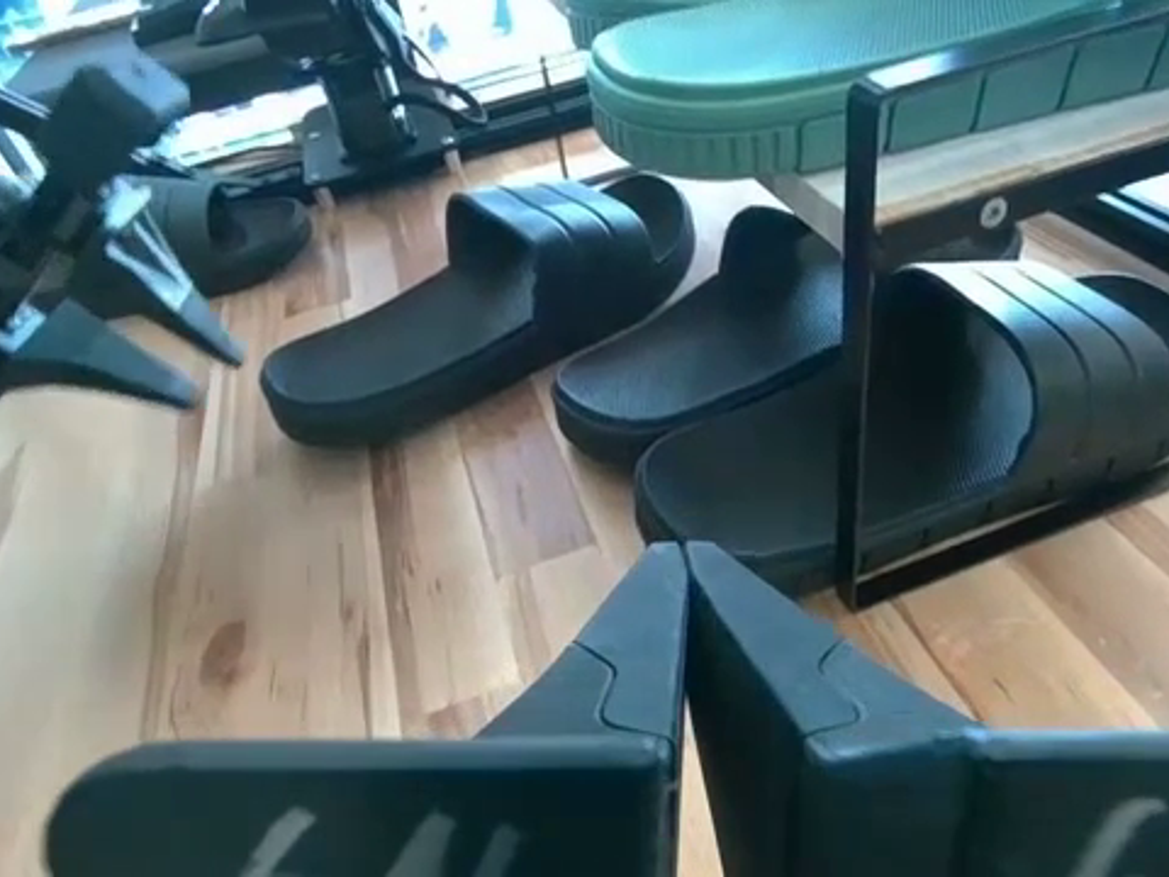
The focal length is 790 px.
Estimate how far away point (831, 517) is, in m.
0.286
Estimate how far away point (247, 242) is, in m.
0.544
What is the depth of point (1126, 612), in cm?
26.2
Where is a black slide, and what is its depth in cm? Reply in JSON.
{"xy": [568, 254], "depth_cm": 40.2}
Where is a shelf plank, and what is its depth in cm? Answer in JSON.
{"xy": [943, 174], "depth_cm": 20.1}
